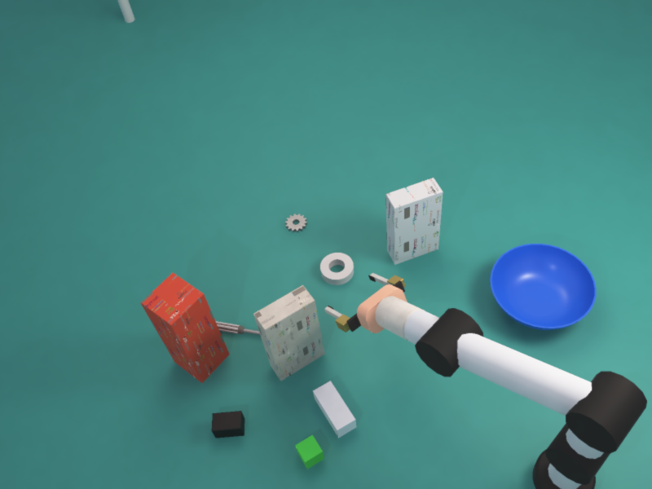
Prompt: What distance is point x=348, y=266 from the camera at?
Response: roughly 1.28 m

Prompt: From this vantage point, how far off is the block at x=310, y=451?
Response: roughly 1.05 m

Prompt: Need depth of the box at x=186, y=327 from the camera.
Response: roughly 1.05 m

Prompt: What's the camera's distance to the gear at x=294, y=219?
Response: roughly 1.38 m

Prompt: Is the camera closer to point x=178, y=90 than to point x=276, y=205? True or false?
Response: false

